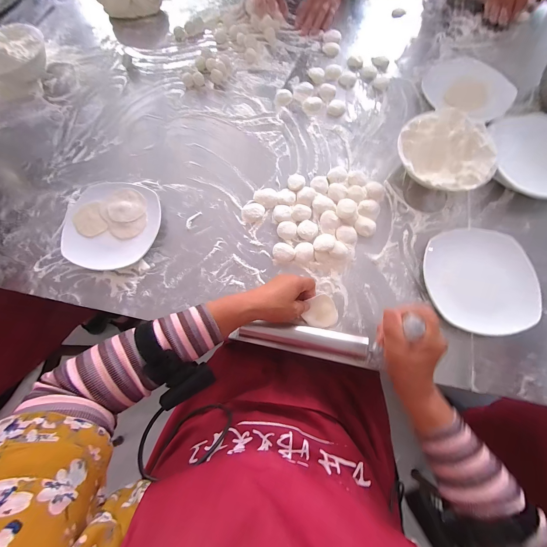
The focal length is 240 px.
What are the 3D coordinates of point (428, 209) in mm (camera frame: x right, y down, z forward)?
(299, -124, 467)

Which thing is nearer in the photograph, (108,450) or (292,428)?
(108,450)

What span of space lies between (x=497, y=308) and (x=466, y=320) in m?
0.062

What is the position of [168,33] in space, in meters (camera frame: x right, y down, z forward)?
(-0.273, -0.624, 0.629)

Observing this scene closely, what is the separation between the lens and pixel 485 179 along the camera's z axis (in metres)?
0.421

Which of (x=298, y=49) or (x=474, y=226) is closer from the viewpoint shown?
(x=474, y=226)

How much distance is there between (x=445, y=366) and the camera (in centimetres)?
39.0

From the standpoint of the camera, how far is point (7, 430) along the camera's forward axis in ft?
0.642

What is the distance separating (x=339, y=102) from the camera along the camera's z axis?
21.60 inches

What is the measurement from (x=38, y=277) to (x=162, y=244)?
23.9 centimetres

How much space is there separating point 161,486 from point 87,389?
0.403 feet

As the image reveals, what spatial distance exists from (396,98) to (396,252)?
0.378 metres

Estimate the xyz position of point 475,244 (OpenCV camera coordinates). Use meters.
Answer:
(0.362, -0.053, 0.433)

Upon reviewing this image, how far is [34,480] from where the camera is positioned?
176 millimetres

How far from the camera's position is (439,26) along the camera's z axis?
2.038ft

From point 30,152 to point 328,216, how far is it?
0.671 metres

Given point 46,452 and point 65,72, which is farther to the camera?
point 65,72

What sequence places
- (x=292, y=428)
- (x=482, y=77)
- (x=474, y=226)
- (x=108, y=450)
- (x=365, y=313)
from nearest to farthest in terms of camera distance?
(x=108, y=450) → (x=292, y=428) → (x=365, y=313) → (x=474, y=226) → (x=482, y=77)

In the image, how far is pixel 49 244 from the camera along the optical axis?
0.472 meters

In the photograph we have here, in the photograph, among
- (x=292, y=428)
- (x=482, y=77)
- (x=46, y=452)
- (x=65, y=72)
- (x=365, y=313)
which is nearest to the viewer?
(x=46, y=452)

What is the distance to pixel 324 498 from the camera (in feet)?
0.729

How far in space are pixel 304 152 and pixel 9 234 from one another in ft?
2.044

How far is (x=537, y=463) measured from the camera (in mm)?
474
